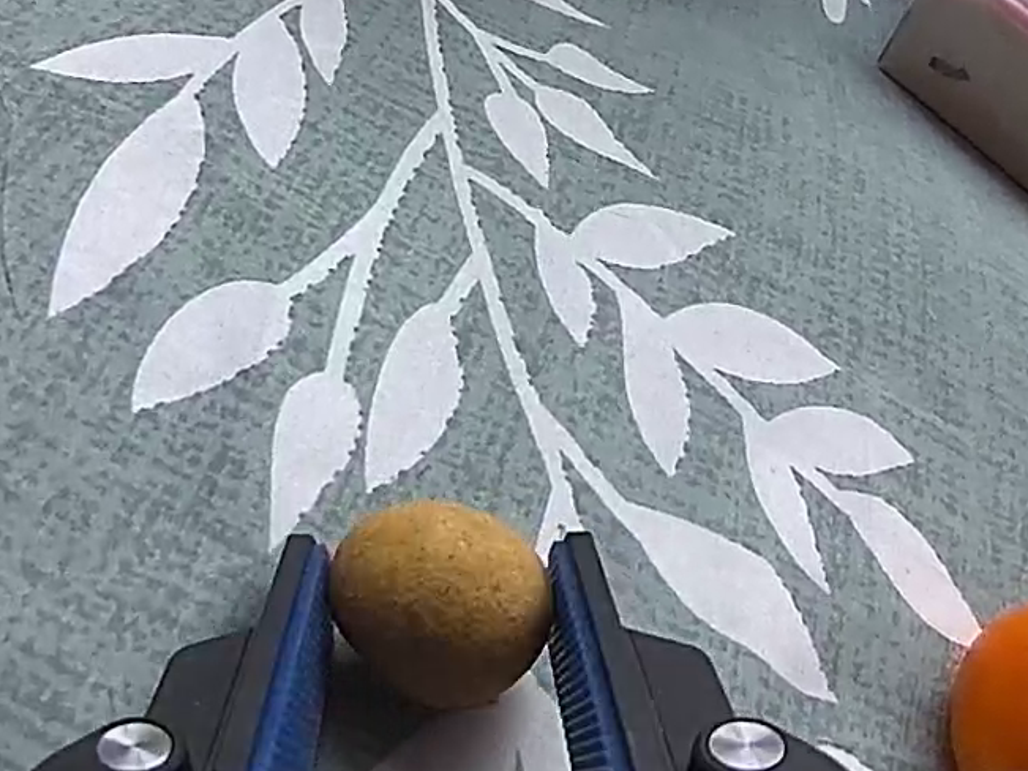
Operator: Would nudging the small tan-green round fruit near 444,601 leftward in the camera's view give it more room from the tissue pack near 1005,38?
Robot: yes
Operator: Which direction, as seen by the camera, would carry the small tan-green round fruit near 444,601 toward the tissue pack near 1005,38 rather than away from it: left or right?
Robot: right
